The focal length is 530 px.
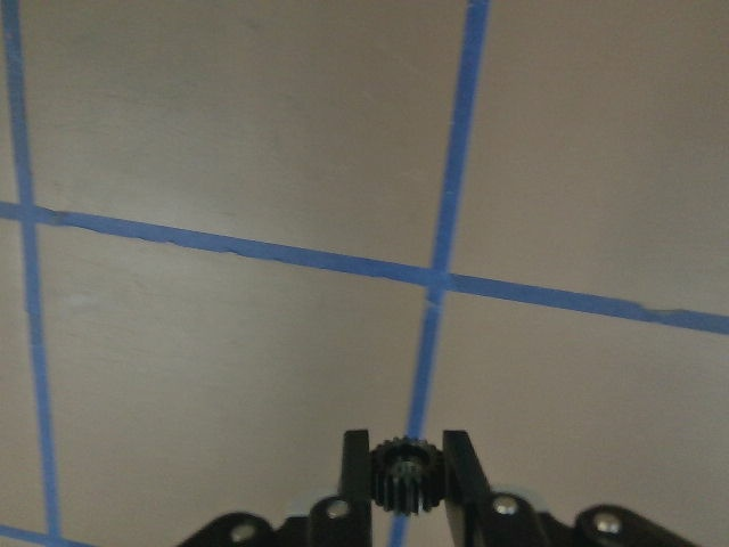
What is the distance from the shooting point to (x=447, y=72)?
0.852ft

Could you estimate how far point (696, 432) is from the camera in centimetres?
29.9

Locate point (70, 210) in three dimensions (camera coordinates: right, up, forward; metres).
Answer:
(-0.171, 0.036, 0.304)

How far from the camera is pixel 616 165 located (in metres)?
0.26

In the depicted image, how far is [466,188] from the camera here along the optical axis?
275 mm

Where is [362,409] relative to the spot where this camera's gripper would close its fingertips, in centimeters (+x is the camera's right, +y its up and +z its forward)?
(-1.4, -2.4, 15.9)

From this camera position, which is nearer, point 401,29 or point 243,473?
point 401,29

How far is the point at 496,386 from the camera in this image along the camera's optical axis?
1.000 ft

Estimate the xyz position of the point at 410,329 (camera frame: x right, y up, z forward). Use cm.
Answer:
(2.5, -3.2, 30.1)

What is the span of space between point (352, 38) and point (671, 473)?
301mm

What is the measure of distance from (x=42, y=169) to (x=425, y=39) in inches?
8.78

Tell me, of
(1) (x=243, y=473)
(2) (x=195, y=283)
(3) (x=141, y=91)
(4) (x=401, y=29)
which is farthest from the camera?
(1) (x=243, y=473)

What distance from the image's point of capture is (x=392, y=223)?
28.5 centimetres

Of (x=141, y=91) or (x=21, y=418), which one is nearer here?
(x=141, y=91)

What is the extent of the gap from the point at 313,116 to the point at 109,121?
4.44 inches

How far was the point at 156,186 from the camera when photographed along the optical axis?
29.4 centimetres

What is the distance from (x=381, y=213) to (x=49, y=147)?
7.44 inches

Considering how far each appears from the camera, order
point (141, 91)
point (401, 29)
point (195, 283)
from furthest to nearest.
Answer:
point (195, 283), point (141, 91), point (401, 29)

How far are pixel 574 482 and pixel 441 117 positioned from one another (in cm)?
22.7

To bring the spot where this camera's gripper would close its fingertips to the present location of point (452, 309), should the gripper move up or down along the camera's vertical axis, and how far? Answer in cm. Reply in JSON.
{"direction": "up", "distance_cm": 3.8}

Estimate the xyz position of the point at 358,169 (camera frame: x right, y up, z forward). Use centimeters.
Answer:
(-0.5, 5.5, 27.8)

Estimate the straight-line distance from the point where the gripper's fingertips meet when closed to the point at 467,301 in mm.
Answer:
145

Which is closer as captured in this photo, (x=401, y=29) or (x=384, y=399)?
(x=401, y=29)

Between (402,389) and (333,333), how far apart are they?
0.05 metres

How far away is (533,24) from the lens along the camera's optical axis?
0.25 meters

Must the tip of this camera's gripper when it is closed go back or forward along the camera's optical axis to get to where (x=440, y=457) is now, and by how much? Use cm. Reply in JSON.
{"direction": "back", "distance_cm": 2.1}

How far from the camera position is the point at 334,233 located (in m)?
0.29
